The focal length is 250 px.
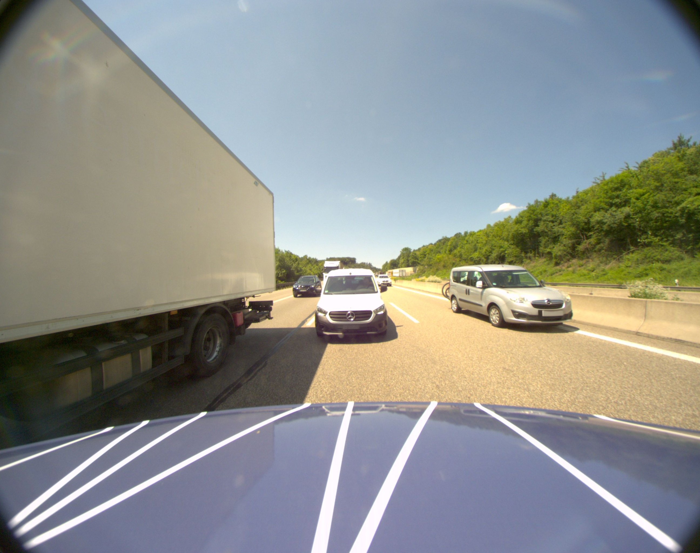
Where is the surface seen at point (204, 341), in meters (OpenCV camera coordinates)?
(-2.32, 0.99, 3.87)

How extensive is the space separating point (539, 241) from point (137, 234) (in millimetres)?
63493

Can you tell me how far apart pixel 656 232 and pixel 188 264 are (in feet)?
155

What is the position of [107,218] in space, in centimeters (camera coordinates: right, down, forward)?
(-229, -57, 231)

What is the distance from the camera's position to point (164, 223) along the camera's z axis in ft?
9.80

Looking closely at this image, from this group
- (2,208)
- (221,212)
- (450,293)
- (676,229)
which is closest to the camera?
(2,208)

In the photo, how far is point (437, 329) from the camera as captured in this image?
7294mm

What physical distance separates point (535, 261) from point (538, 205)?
58.3 ft

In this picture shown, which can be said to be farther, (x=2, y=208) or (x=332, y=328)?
(x=332, y=328)

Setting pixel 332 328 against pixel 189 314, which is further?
pixel 332 328

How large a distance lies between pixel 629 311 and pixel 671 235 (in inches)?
1658

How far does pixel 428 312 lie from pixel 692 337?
6.81 meters

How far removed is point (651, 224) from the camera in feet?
99.7

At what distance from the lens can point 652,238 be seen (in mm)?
28833

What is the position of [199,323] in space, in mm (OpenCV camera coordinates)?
(-2290, 658, 3698)

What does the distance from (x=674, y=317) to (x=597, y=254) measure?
4523 cm

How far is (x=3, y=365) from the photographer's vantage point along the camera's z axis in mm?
1571

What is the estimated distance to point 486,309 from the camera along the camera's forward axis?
739cm

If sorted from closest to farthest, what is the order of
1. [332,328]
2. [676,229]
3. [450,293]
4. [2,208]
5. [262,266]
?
[2,208] < [332,328] < [262,266] < [450,293] < [676,229]

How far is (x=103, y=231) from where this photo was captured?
2.26 metres

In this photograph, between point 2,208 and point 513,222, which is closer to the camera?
point 2,208

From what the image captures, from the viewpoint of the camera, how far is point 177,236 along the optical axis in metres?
3.19

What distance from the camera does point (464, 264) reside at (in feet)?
254
